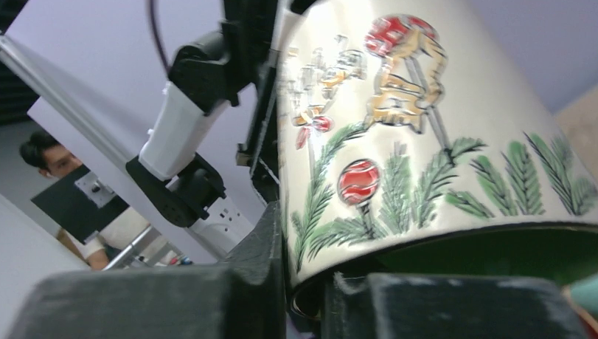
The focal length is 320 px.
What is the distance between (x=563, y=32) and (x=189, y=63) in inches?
29.29

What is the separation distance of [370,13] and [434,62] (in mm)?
28

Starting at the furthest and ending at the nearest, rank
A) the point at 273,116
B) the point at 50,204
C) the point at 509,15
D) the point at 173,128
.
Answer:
the point at 50,204 > the point at 509,15 > the point at 173,128 > the point at 273,116

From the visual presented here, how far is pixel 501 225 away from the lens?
6.8 centimetres

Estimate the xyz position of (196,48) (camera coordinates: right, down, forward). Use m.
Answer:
(-0.093, -0.110, 0.293)

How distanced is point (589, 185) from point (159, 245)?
56.69 inches

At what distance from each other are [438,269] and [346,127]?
0.073 metres

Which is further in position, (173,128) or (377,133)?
(173,128)

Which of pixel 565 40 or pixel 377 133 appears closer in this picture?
pixel 377 133

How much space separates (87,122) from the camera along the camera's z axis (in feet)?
2.608

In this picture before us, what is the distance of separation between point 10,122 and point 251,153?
461.0 centimetres

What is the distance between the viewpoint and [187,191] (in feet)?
1.593

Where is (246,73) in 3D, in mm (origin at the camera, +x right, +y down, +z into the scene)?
(-49, -90, 302)

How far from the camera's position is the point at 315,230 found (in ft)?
0.270

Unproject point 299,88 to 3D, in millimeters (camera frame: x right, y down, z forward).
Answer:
(0, -28, 113)

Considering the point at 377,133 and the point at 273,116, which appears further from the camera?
the point at 273,116

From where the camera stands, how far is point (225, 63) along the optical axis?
28.4 cm

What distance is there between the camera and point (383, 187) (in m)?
0.077

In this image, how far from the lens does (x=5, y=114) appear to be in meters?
3.537

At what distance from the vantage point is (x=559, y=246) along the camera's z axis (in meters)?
0.107

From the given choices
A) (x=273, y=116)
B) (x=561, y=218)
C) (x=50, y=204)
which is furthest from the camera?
(x=50, y=204)

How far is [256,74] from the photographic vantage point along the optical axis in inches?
11.28

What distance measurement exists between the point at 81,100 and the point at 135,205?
407 millimetres
